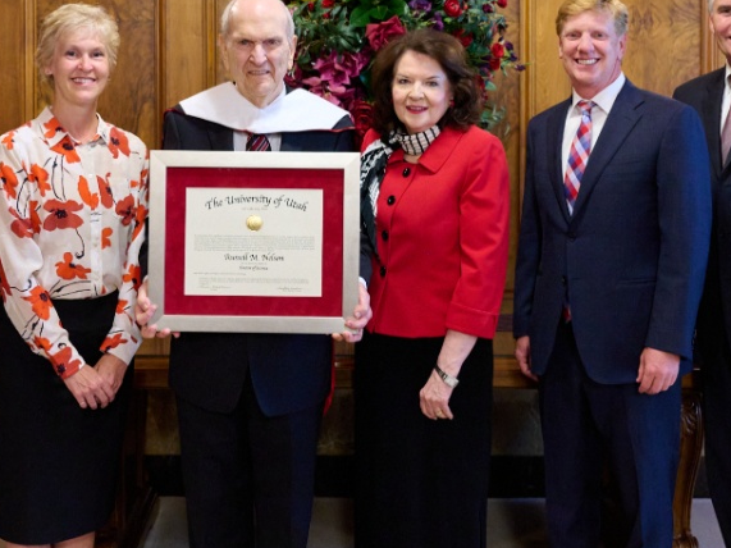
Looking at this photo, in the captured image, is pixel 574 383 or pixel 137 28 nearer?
pixel 574 383

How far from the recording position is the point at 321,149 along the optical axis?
177 centimetres

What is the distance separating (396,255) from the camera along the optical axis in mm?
1880

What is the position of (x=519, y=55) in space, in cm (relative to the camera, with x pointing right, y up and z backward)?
(60, 85, -311)

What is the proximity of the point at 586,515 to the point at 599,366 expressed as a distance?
421mm

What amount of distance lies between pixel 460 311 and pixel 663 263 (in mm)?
537

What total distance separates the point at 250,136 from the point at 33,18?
1688 millimetres

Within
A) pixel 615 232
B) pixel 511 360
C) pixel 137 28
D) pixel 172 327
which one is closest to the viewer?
pixel 172 327

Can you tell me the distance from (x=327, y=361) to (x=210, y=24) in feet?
5.63

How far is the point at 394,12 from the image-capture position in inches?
92.8

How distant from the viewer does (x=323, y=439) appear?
3217mm

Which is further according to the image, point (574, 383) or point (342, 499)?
point (342, 499)

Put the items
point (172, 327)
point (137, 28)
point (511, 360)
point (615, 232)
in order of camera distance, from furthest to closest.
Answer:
point (137, 28) > point (511, 360) > point (615, 232) > point (172, 327)

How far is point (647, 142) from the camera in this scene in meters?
1.98

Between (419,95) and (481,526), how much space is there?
1.08 meters

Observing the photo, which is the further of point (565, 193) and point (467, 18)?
point (467, 18)

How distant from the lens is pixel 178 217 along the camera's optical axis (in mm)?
1658

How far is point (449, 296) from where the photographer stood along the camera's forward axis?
1871 mm

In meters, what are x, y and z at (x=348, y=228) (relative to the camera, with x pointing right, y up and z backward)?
(-0.04, 0.10, -1.68)

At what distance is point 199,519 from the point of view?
1.76m

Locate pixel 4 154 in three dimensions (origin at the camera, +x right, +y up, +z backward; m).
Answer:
(-0.82, 0.27, -1.74)

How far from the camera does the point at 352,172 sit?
167 cm

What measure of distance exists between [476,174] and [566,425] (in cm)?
72
